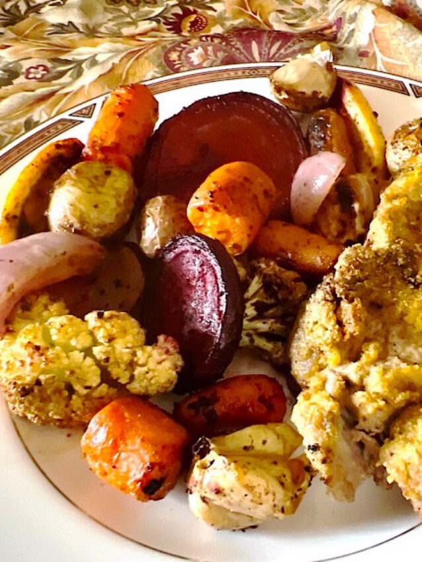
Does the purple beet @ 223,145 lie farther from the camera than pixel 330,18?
No
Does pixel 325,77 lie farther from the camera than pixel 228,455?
Yes
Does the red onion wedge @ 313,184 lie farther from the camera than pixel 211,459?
Yes
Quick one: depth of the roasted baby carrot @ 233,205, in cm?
40.1
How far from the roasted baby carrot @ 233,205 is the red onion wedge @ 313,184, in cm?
3.9
